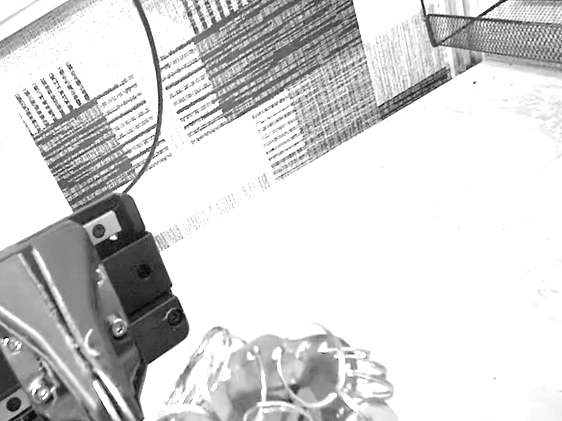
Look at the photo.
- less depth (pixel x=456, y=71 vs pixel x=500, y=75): Pixel x=500, y=75.
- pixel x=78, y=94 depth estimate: 62.2 centimetres.
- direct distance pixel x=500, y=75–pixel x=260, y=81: 34.5 centimetres.
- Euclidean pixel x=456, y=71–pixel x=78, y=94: 64.4 centimetres.
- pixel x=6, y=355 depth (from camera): 13.6 centimetres.
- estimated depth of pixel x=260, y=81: 73.7 centimetres.
